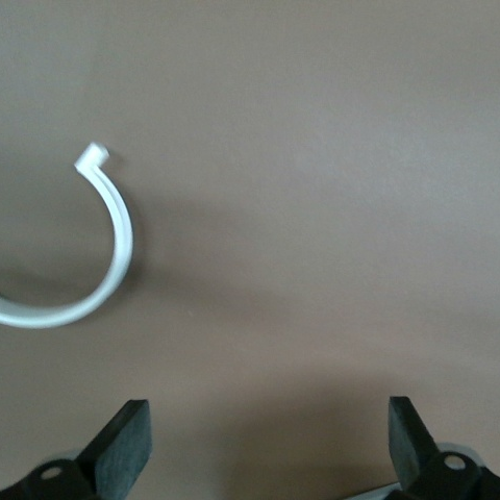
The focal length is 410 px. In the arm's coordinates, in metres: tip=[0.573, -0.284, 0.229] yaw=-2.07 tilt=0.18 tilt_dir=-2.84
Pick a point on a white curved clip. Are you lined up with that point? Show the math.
White curved clip: pixel (9, 313)
Where the gripper would land: (254, 267)
Gap right in the picture ≈ -0.219 m
Gap up in the picture ≈ -0.027 m
Picture right, in the arm's axes = (cos(yaw), sin(yaw)) = (cos(-2.07), sin(-2.07)) = (-0.479, -0.878)
Picture up, in the arm's axes = (-sin(yaw), cos(yaw)) = (0.878, -0.479)
Move = gap right × picture right + gap up × picture up = -0.219 × (-0.479, -0.878) + (-0.027) × (0.878, -0.479) = (0.081, 0.205) m
New position = tip + move = (0.573, -0.284) + (0.081, 0.205) = (0.654, -0.079) m
Length of the move = √(0.081² + 0.205²) = 0.220 m
Lined up (within 0.02 m)? 0.220 ≥ 0.02, so no
